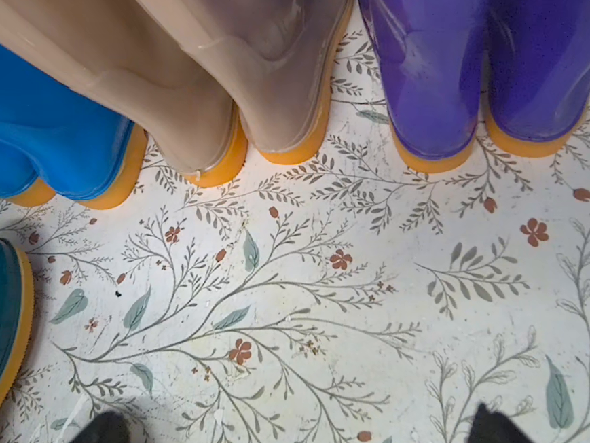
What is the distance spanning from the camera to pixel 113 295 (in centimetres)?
36.6

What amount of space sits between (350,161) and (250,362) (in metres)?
0.154

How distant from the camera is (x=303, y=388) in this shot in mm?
303

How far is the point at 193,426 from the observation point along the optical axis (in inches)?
12.37

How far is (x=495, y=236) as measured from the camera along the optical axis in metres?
0.302

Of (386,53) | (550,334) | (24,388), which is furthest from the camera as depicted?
(24,388)

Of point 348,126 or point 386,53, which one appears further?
point 348,126

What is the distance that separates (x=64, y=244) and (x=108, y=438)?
1.128ft

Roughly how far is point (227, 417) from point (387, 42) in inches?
9.40

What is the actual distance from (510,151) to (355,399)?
7.34 inches

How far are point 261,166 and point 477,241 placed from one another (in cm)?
17.2

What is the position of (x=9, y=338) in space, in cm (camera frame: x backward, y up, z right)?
(-33.4, -7.5, -20.0)

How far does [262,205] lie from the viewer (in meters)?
0.358

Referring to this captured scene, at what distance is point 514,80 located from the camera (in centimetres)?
25.7

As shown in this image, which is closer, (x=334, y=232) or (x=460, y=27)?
(x=460, y=27)

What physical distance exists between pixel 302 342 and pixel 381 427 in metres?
0.068

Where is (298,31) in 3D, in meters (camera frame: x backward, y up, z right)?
(-0.299, 0.120, 0.002)

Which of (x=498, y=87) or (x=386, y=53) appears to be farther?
(x=498, y=87)

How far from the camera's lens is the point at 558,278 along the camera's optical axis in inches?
11.14

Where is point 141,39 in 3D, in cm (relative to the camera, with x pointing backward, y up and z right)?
(-25.4, 9.7, -8.7)

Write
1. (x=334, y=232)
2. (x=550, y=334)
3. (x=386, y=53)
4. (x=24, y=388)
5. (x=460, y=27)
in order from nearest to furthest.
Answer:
(x=460, y=27) → (x=386, y=53) → (x=550, y=334) → (x=334, y=232) → (x=24, y=388)

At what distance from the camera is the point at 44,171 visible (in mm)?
336

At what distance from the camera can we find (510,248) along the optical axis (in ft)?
0.974
